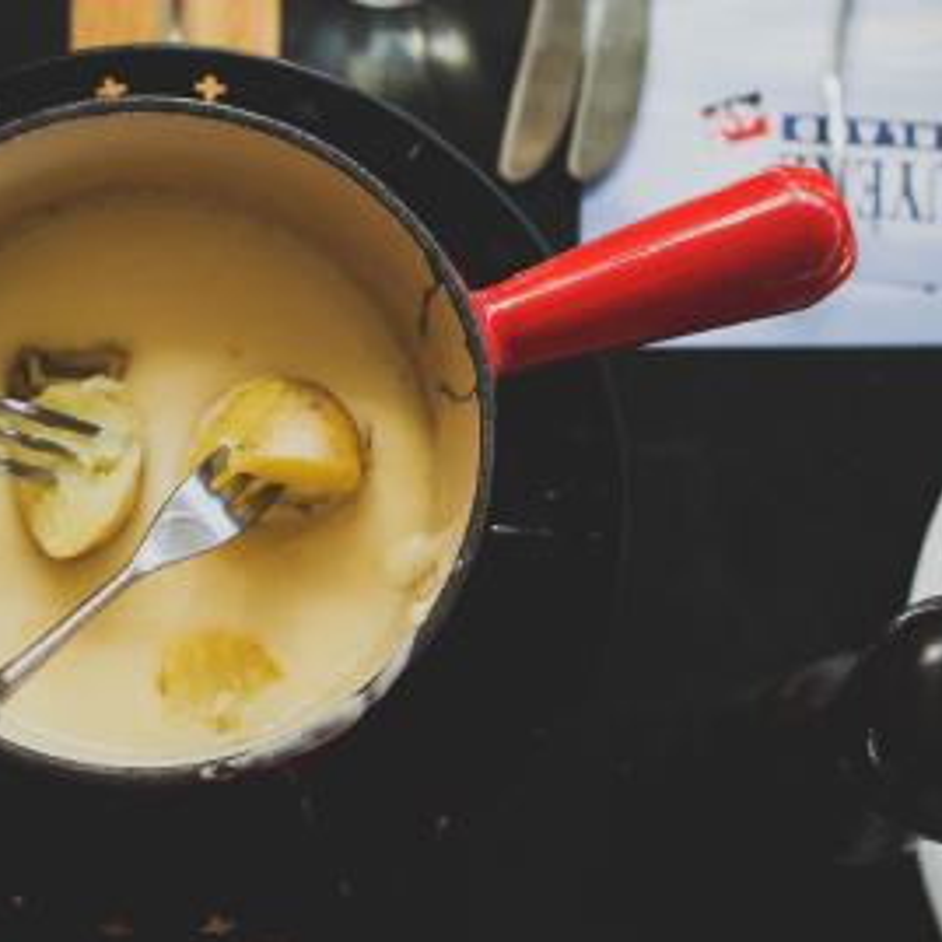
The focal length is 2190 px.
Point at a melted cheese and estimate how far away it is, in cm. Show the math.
Location: (176, 372)
Opposite edges: (113, 758), (190, 197)
Apparent size = √((190 - 113)² + (758 - 197)²) = 566 px
Actual size ≈ 16.1 cm
Depth = focal length × actual size / apparent size = 2190 × 16.1 / 566 = 62.3 cm
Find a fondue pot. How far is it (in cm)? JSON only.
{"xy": [372, 246], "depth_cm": 60.1}
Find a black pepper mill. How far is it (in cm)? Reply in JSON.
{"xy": [908, 737], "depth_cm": 60.8}
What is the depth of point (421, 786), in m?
0.651
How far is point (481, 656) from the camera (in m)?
0.650
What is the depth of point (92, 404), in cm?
61.6
